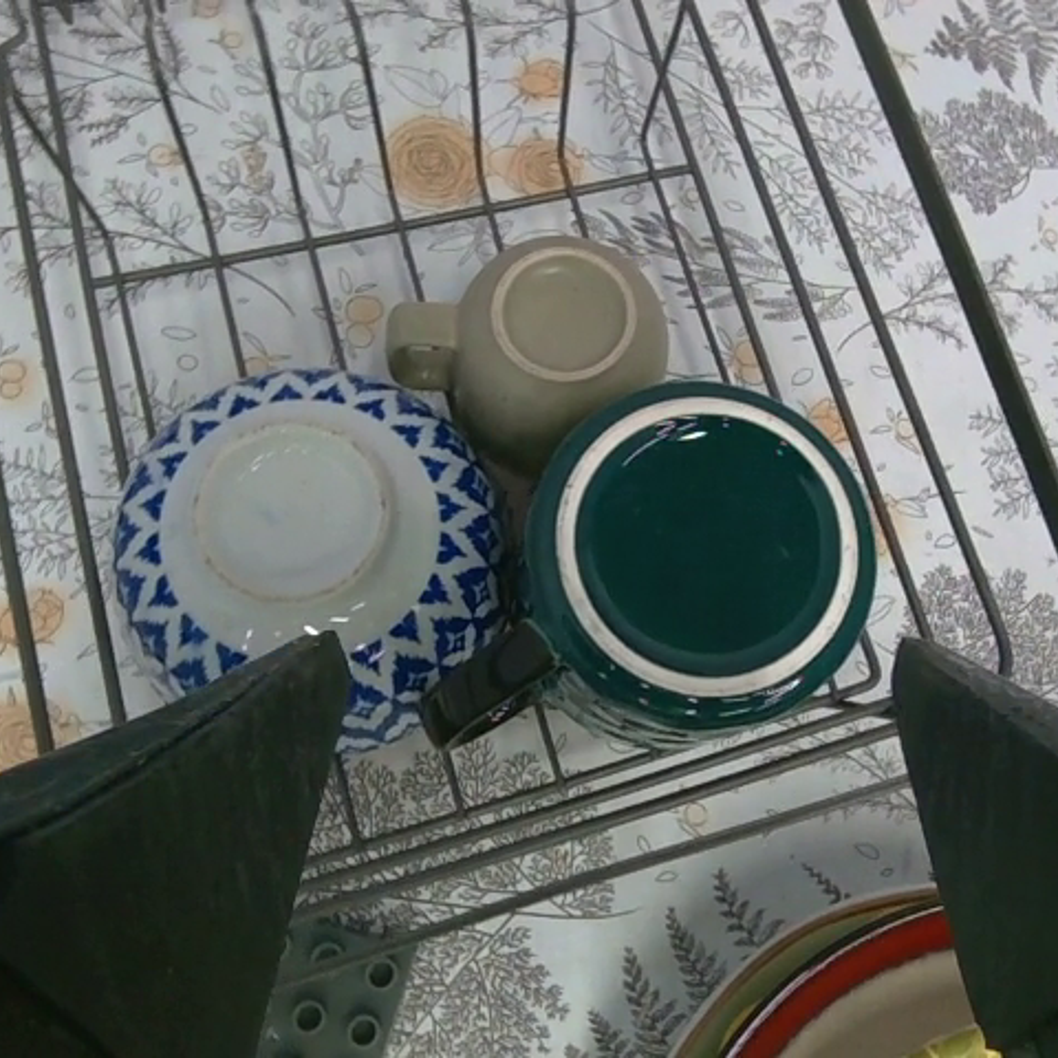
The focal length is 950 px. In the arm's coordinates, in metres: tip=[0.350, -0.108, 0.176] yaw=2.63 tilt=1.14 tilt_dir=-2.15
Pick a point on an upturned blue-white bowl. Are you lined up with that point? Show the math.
Upturned blue-white bowl: at (305, 541)
Spot straight below the gripper: (563, 707)
Error right in the image ≈ -0.064 m
Error up in the image ≈ 0.039 m
Image right, in the arm's axes = (cos(yaw), sin(yaw)) = (cos(2.63), sin(2.63)) = (-0.872, 0.490)
Image up, in the arm's axes = (-sin(yaw), cos(yaw)) = (-0.490, -0.872)
Move = error right × image right + error up × image up = -0.064 × (-0.872, 0.490) + 0.039 × (-0.490, -0.872) = (0.037, -0.065) m
Target = tip + move = (0.350, -0.108) + (0.037, -0.065) = (0.387, -0.173) m
Distance to move = √(0.037² + (-0.065)²) = 0.075 m
Lined up (within 0.02 m)? 0.075 ≥ 0.02, so no
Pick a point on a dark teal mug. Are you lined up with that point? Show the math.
Dark teal mug: at (702, 552)
Spot straight below the gripper: (563, 707)
Error right in the image ≈ 0.029 m
Error up in the image ≈ 0.032 m
Image right, in the arm's axes = (cos(yaw), sin(yaw)) = (cos(2.63), sin(2.63)) = (-0.872, 0.490)
Image up, in the arm's axes = (-sin(yaw), cos(yaw)) = (-0.490, -0.872)
Move = error right × image right + error up × image up = 0.029 × (-0.872, 0.490) + 0.032 × (-0.490, -0.872) = (-0.041, -0.014) m
Target = tip + move = (0.350, -0.108) + (-0.041, -0.014) = (0.309, -0.122) m
Distance to move = √((-0.041)² + (-0.014)²) = 0.043 m
Lined up (within 0.02 m)? 0.043 ≥ 0.02, so no
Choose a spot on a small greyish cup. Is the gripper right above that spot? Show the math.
Small greyish cup: at (554, 331)
Spot straight below the gripper: (563, 707)
Error right in the image ≈ -0.004 m
Error up in the image ≈ 0.101 m
Image right, in the arm's axes = (cos(yaw), sin(yaw)) = (cos(2.63), sin(2.63)) = (-0.872, 0.490)
Image up, in the arm's axes = (-sin(yaw), cos(yaw)) = (-0.490, -0.872)
Move = error right × image right + error up × image up = -0.004 × (-0.872, 0.490) + 0.101 × (-0.490, -0.872) = (-0.046, -0.090) m
Target = tip + move = (0.350, -0.108) + (-0.046, -0.090) = (0.304, -0.198) m
Distance to move = √((-0.046)² + (-0.090)²) = 0.101 m
Lined up (within 0.02 m)? 0.101 ≥ 0.02, so no
